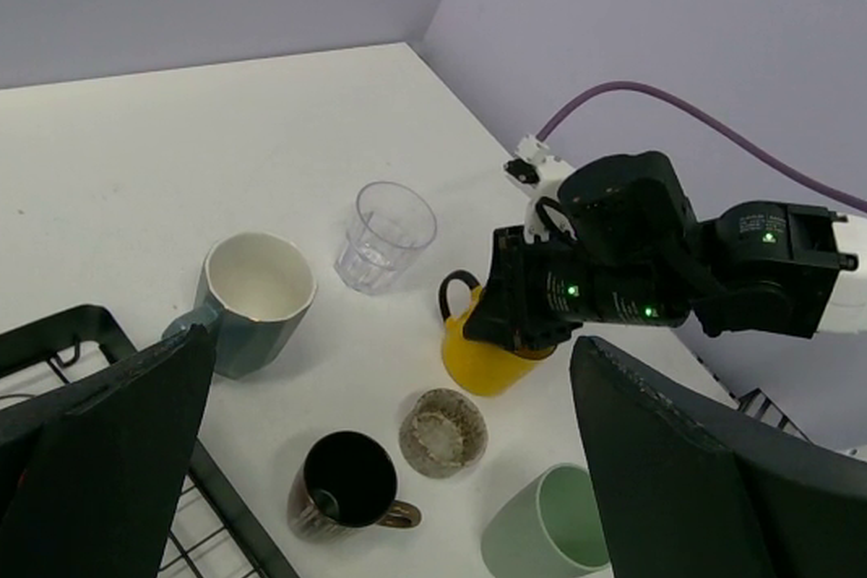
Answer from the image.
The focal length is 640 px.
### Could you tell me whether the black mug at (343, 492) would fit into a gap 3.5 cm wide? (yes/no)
No.

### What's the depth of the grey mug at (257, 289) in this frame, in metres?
0.506 m.

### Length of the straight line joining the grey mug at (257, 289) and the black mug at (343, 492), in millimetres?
171 mm.

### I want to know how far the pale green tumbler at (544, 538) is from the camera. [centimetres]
44.6 cm.

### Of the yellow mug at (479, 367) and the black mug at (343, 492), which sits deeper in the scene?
The yellow mug.

